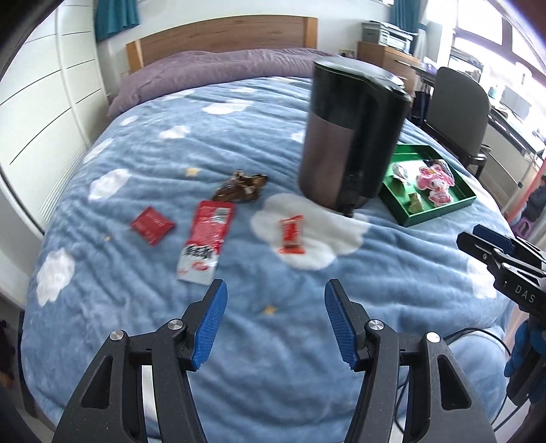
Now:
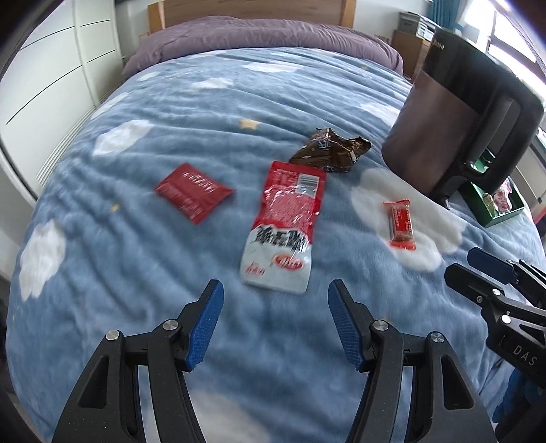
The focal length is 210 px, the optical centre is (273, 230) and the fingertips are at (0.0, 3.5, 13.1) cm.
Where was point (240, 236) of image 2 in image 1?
[176, 252]
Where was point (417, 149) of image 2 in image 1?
[314, 172]
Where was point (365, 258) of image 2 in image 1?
[254, 262]
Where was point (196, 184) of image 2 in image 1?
[154, 221]
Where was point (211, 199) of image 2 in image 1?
[162, 230]
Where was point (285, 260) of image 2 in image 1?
[198, 265]
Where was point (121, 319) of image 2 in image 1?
[112, 306]
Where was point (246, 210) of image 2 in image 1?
[182, 236]
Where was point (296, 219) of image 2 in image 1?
[210, 239]
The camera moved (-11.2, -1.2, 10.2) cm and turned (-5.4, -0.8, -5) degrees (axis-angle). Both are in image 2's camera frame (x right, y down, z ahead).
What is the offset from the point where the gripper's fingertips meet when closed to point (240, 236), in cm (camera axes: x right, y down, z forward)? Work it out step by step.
In image 1: (176, 252)
Lens distortion: too large to triangulate
Depth ~ 19.2 cm
Right of the camera = (x - centre x) * depth / focal length = (240 - 273) * 19.2 / 210 = -3.0 cm
Down from the camera = (y - centre y) * depth / focal length = (236 - 230) * 19.2 / 210 = 0.5 cm
Offset = (right, down, depth) - fingertips = (-3.0, 0.5, 19.2) - (0.0, 3.5, 13.1) = (-3.0, -3.0, 6.1) cm
Between the fingers? no
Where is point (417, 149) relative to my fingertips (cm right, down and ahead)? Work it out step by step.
In image 1: (314, 172)
Lens distortion: too large to triangulate
Depth ~ 21.6 cm
Right of the camera ~ 19.1 cm
Down from the camera ~ -10.7 cm
Offset = (right, down, depth) - fingertips = (19.1, -10.7, 21.6) - (0.0, 3.5, 13.1) = (19.1, -14.2, 8.5) cm
Between the fingers? no
